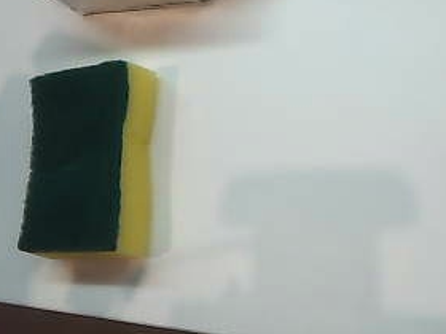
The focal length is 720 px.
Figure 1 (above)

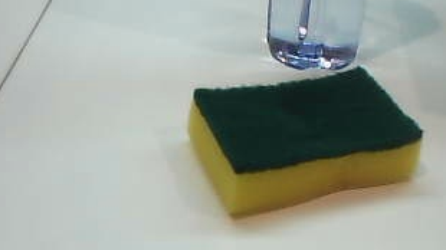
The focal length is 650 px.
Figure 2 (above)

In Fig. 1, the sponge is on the left.
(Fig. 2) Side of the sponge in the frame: right.
